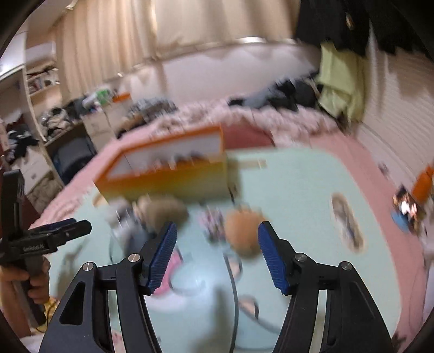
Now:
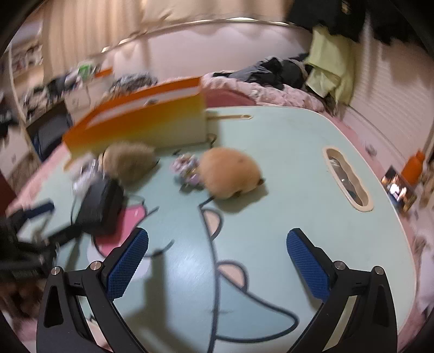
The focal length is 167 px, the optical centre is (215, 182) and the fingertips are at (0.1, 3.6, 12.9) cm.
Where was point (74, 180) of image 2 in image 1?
[113, 226]
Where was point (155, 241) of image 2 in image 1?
[190, 283]
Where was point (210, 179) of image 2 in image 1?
[232, 237]
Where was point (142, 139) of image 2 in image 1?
[171, 191]
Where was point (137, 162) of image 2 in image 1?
[171, 216]
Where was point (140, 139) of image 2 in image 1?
[169, 191]
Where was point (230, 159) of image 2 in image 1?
[248, 222]
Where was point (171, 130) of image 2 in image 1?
[198, 186]
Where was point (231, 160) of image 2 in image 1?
[249, 223]
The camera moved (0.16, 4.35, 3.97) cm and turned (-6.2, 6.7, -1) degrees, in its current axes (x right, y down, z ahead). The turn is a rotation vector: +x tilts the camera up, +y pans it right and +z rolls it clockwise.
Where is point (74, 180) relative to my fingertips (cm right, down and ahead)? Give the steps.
Same point in image 1: (113, 226)
Lens distortion: too large to triangulate
Estimated depth ≈ 16.5 cm
Right of the camera ≈ -19.0 cm
Down from the camera ≈ -0.1 cm
Offset = (right, down, depth) - fingertips = (-19.0, -0.1, 16.5) - (0.1, 3.6, 12.9) = (-19.1, -3.7, 3.6) cm
Between the fingers? no
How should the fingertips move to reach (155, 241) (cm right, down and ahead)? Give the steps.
Same point in image 1: (190, 283)
Lens distortion: too large to triangulate
Estimated depth ≈ 12.2 cm
Right of the camera ≈ -4.8 cm
Down from the camera ≈ 4.8 cm
Offset = (right, down, depth) - fingertips = (-4.8, 4.8, 12.2) - (0.1, 3.6, 12.9) = (-4.9, 1.2, -0.7) cm
Between the fingers? maybe
